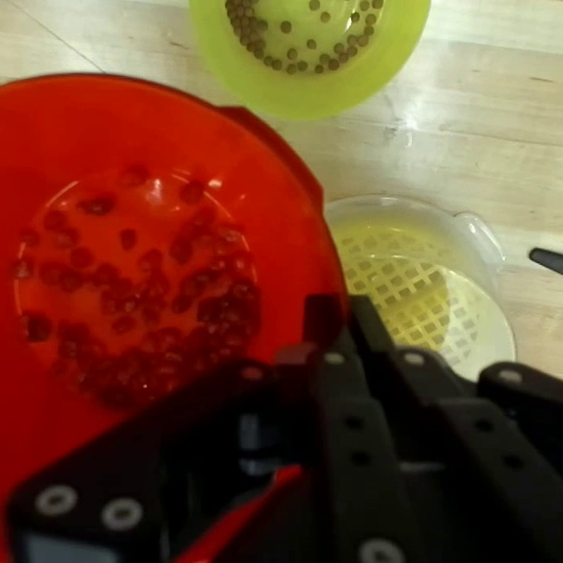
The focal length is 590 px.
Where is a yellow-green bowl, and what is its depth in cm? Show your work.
Location: (306, 93)
Edge pixels: (201, 53), (410, 53)
Size in the image = 410 − 201 = 209 px
True size ≈ 10.9 cm
Depth = focal length × true size ÷ size in the image = 590 × 10.9 ÷ 209 = 30.8 cm
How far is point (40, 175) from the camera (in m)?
0.188
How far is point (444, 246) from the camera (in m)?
0.377
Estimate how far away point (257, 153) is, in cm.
16.5
